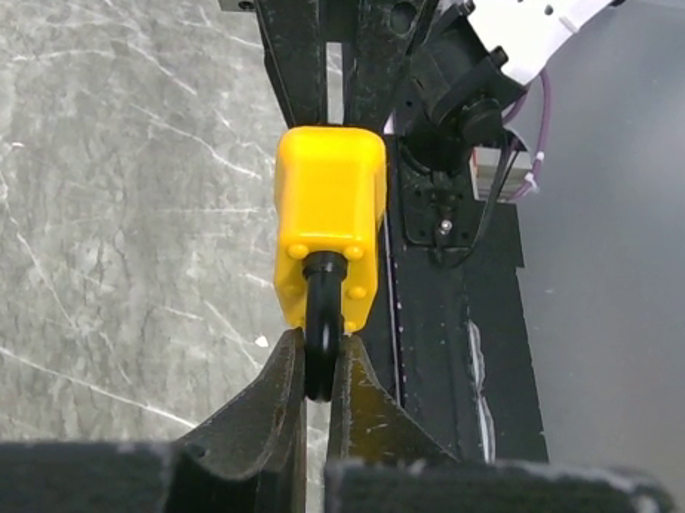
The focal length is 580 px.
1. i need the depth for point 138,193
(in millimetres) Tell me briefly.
The depth of point 138,193 is 490 mm.
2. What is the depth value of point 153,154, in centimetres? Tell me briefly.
The z-distance from the camera to point 153,154 is 50.8 cm.
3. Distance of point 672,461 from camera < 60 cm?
yes
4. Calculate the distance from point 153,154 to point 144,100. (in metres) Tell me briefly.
The real-world distance between point 153,154 and point 144,100 is approximately 0.059 m.
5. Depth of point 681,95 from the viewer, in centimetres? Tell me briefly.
Seen from the camera, point 681,95 lies at a depth of 66.3 cm.
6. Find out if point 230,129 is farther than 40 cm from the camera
yes
